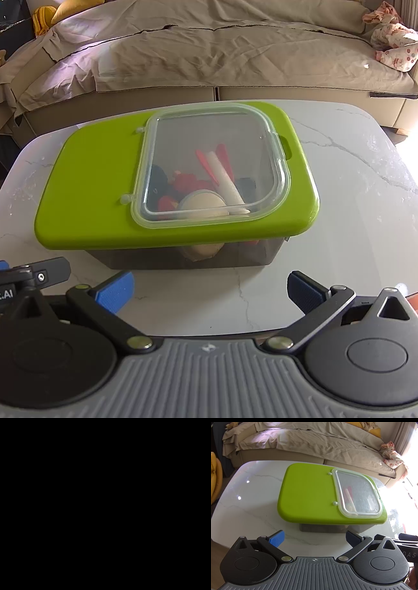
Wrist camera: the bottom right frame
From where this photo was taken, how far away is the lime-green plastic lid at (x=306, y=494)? The lime-green plastic lid at (x=306, y=494) sits about 10.3 inches away.
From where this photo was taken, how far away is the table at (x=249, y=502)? The table at (x=249, y=502) sits about 14.7 inches away.
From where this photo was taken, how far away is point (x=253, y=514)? Point (x=253, y=514) sits about 13.6 inches away.
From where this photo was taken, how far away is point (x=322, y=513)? Point (x=322, y=513) sits about 9.4 inches away.
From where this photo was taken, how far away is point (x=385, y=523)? Point (x=385, y=523) sits about 17.5 inches away.
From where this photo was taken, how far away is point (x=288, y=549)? Point (x=288, y=549) sits about 12.0 inches away.
